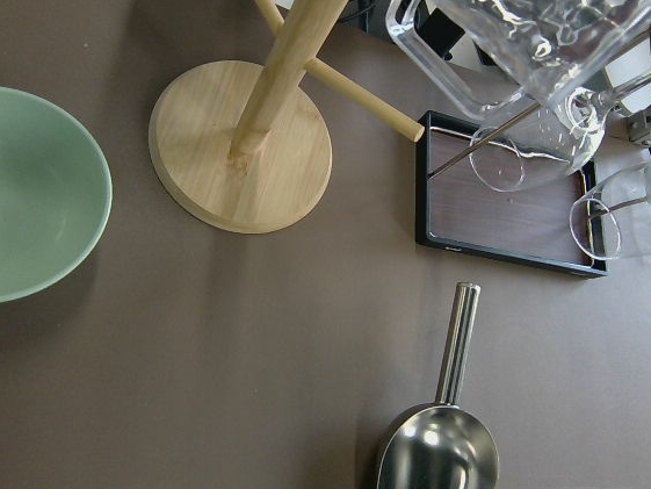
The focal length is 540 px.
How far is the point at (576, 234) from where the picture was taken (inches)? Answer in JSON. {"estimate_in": 21.6}
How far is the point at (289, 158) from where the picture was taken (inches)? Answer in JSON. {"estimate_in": 17.4}
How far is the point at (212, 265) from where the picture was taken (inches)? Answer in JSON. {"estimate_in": 16.0}
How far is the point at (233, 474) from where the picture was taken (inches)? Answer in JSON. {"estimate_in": 14.6}
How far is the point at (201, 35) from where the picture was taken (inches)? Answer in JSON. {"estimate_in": 18.0}
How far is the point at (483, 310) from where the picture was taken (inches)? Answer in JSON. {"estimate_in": 19.1}
